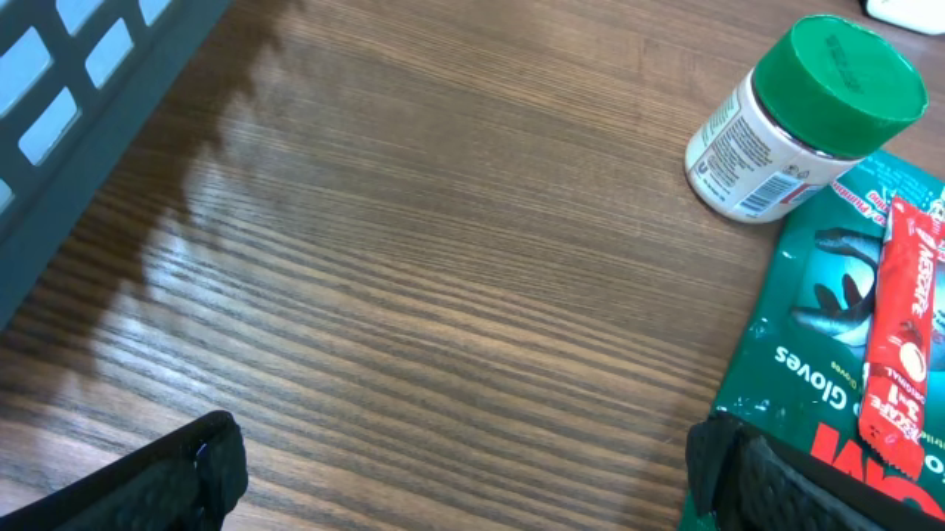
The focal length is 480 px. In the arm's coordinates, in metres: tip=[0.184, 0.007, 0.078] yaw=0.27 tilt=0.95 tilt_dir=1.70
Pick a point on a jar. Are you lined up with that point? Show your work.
Jar: at (832, 95)
Where the gripper would land if lowered vertically: (420, 472)
Offset right in the picture ≈ 0.152 m
Offset up in the picture ≈ 0.141 m
Picture right, in the arm's axes = (cos(yaw), sin(yaw)) = (cos(0.27), sin(0.27)) = (0.964, 0.267)
Picture up, in the arm's axes = (-sin(yaw), cos(yaw)) = (-0.267, 0.964)
Move = offset right × picture right + offset up × picture up = 0.152 × (0.964, 0.267) + 0.141 × (-0.267, 0.964) = (0.109, 0.177) m
Target = tip + move = (0.184, 0.007) + (0.109, 0.177) = (0.293, 0.184) m
Length of the move = √(0.109² + 0.177²) = 0.208 m
Lined up (within 0.02 m)? 0.208 ≥ 0.02, so no
